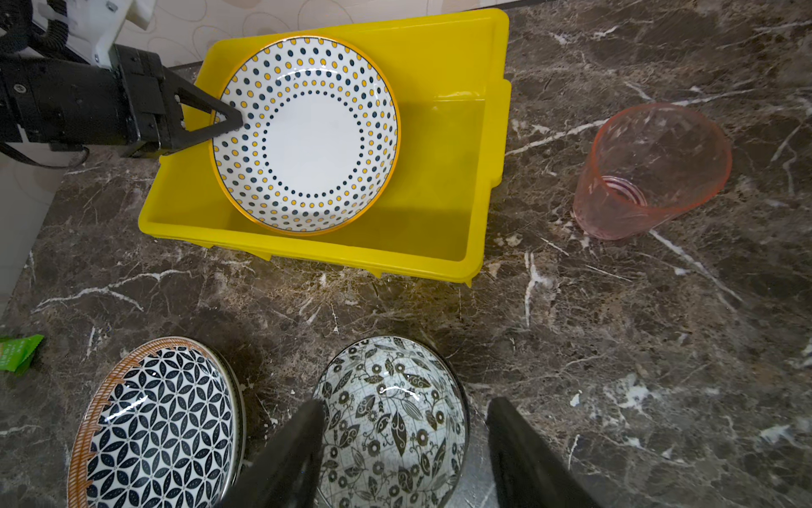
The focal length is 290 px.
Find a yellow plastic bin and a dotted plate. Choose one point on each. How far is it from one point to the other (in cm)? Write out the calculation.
Yellow plastic bin: pixel (438, 184), depth ≈ 33.6 cm
Dotted plate: pixel (307, 132), depth ≈ 32.8 cm
Offset across the image ≈ 16.2 cm
Depth offset = 33.6 - 32.8 = 0.8 cm
Straight-line distance = √(offset across the image² + depth offset²) = √(16.2² + 0.8²) = 16.2 cm
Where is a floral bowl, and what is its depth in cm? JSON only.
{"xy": [391, 422], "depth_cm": 24.5}
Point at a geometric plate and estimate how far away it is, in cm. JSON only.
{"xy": [154, 422], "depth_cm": 33.1}
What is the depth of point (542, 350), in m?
0.268
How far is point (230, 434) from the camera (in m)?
0.301
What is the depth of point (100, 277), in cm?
43.8
